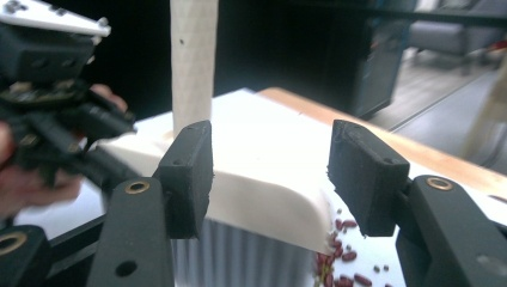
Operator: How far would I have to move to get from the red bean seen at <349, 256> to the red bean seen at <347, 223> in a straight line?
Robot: 1.8 inches
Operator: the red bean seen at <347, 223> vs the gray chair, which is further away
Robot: The gray chair
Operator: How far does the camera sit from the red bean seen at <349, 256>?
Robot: 10.7 inches
